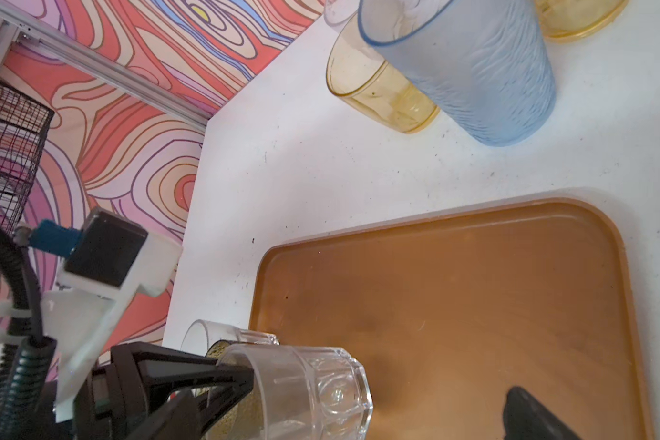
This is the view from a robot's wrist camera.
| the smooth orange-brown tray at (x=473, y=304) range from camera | 0.235 m. |
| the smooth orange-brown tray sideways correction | Right 0.096 m. |
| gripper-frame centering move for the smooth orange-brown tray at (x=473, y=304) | Right 0.096 m / down 0.069 m. |
